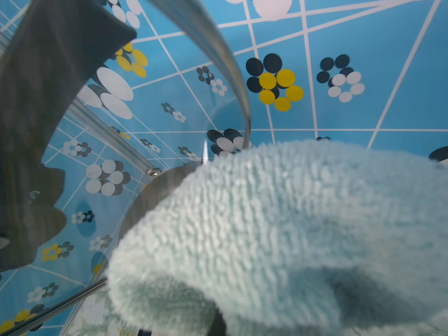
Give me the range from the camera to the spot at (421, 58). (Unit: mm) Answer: 224 mm
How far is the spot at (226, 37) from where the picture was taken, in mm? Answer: 310 mm
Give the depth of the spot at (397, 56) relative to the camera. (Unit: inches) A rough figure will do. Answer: 9 in
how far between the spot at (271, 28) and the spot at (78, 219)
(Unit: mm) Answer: 767 mm
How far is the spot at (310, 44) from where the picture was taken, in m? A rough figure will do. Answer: 0.27 m
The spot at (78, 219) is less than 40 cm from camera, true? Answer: no
